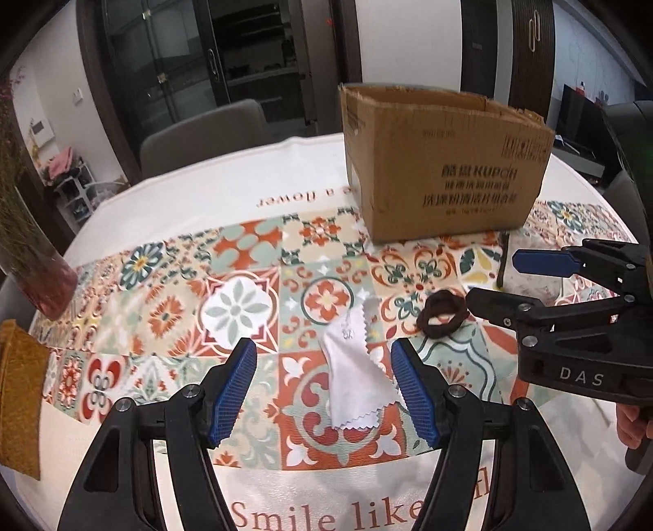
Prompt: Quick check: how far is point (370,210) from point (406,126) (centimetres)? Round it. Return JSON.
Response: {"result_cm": 9}

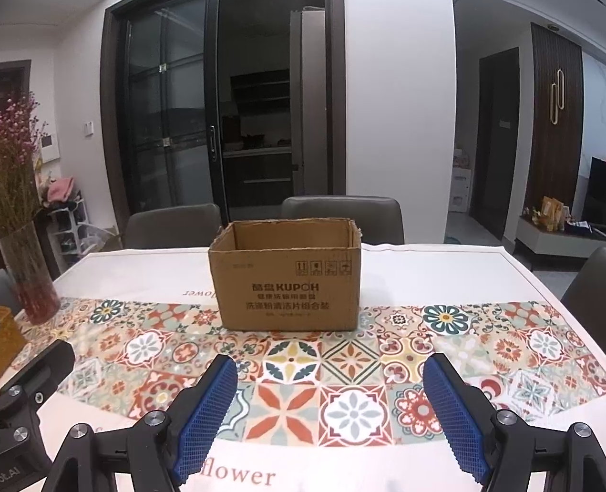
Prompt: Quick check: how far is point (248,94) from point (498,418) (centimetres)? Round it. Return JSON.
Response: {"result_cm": 390}

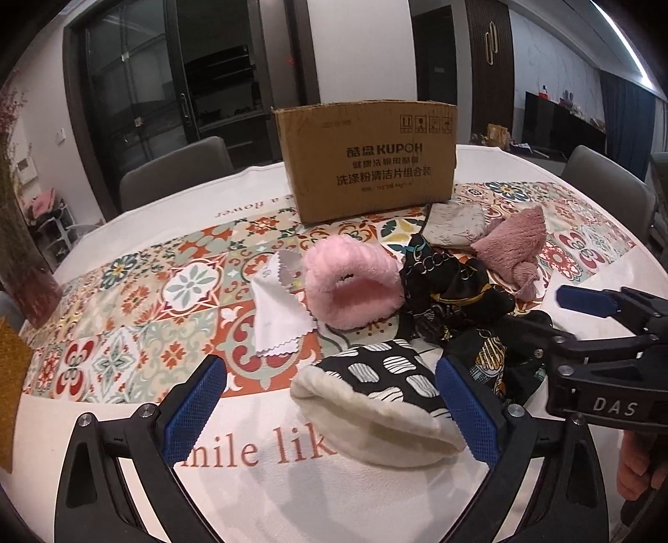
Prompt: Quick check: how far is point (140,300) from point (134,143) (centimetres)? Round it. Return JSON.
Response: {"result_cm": 157}

